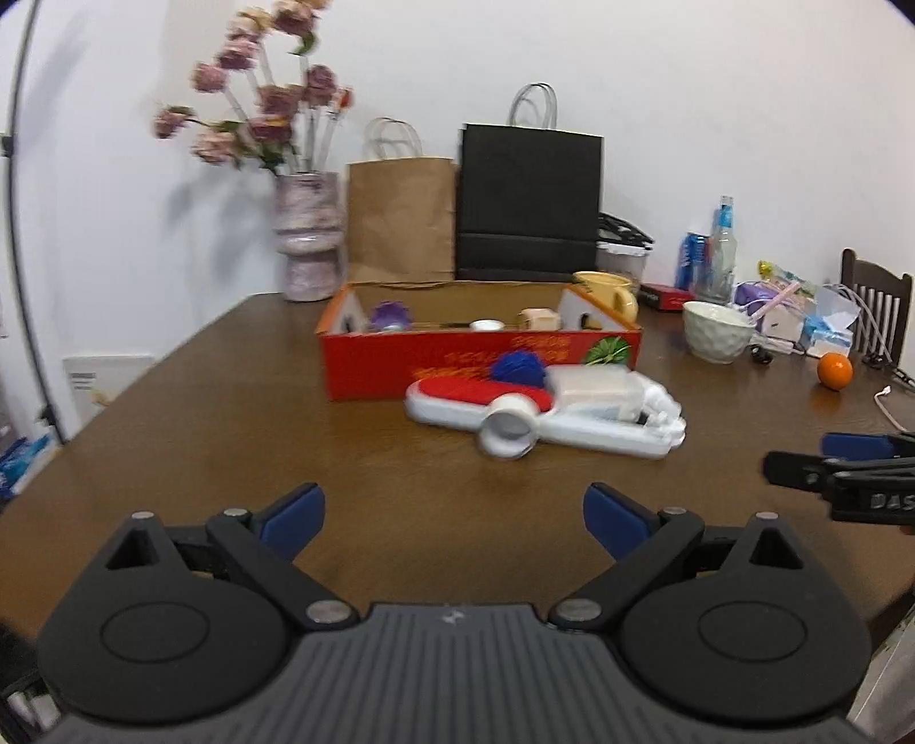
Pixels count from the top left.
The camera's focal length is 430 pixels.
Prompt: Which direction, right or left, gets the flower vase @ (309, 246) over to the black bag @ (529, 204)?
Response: Right

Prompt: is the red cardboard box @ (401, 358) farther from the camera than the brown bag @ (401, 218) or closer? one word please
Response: Closer

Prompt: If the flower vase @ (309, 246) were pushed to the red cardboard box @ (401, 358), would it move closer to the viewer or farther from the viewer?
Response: Closer

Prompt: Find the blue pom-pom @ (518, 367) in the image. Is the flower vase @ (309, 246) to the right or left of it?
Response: Left

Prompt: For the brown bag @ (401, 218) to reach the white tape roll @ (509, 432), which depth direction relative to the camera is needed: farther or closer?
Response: Closer

